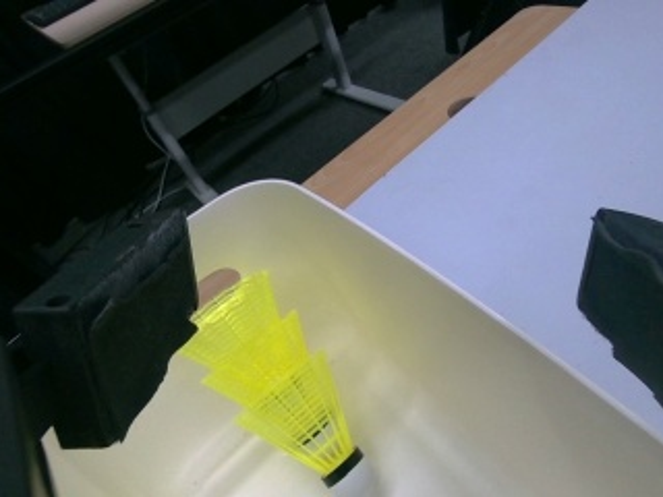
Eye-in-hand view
Query: Estimate how far from the lens the spot at (x=400, y=141) is. Answer in cm. Use a full sentence.
Result: The spot at (x=400, y=141) lies at roughly 50.9 centimeters from the camera.
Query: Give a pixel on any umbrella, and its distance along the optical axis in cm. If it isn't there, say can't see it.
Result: can't see it
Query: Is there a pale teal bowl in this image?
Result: no
Query: Point to a yellow shuttlecock. If it isn't there, say can't see it.
Result: (x=276, y=384)
